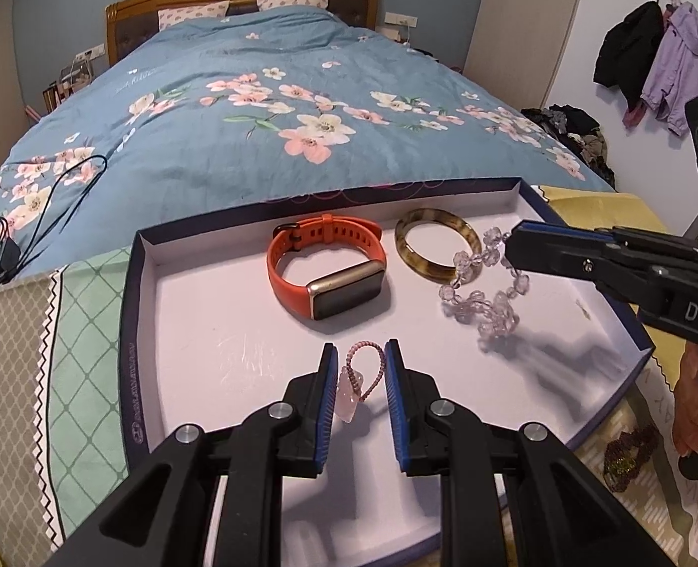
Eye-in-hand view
Work out how far the spot at [500, 387] is from the camera's viewpoint. (in cm) Reply in plain English.
Depth: 14.8 centimetres.
Q: distance between the spot at [273, 445] and the spot at [373, 66]? (in cm) Reply in plain English.
Approximately 110.2 centimetres.
Depth of the spot at [376, 49] from the viewer? (in cm) Reply in plain English.
Close to 106.1 centimetres.
Quick one: depth of the spot at [368, 402]? (in cm) Reply in plain English.
About 13.8 centimetres from the camera.
The spot at [373, 66] or the spot at [273, 445]: which one is farther away from the camera? Reply in plain English.
The spot at [373, 66] is further.
Tell me the distance from the viewpoint to the spot at [414, 520]. (in cm) Reply in plain English.
Looks like 10.5 centimetres.
Checking: how far is the spot at [136, 271] from my camera right now? (in cm) Reply in plain English.
The camera is 13.9 centimetres from the spot at [136, 271].
